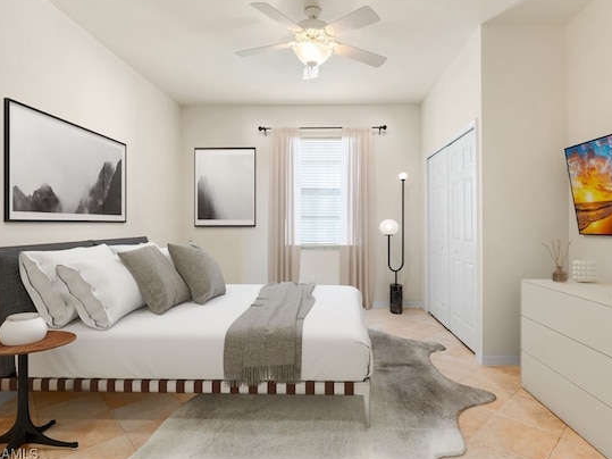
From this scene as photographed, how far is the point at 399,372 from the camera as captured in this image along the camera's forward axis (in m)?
2.74

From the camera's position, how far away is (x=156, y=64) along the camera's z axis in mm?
3733

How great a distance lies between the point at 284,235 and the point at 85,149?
2.52m

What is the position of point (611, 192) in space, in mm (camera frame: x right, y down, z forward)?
(2092, -253, 2250)

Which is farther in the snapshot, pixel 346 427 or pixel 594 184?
pixel 594 184

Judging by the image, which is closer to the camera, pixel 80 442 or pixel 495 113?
pixel 80 442

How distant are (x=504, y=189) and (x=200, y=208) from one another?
12.7 feet

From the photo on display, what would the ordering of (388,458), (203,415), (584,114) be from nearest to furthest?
(388,458) → (203,415) → (584,114)

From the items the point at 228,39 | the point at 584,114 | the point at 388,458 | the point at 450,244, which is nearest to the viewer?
the point at 388,458

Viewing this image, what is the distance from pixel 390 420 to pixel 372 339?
1.50 meters

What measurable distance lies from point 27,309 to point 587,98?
4224mm

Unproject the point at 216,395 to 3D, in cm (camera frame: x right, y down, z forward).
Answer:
(-61, 114, 241)

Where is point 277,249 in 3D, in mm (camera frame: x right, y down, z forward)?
(-387, 277, 4883)

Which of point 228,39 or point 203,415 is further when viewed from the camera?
point 228,39

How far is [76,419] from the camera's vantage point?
2187 millimetres

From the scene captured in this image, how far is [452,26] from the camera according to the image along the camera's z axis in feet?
9.46

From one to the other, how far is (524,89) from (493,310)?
1.91 metres

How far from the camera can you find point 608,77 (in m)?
2.38

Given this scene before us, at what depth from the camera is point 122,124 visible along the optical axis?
12.1 ft

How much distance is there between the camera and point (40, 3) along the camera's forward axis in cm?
265

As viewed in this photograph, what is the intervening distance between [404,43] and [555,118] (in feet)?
4.88

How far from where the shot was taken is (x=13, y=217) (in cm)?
243

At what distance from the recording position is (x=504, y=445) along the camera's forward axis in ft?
5.95
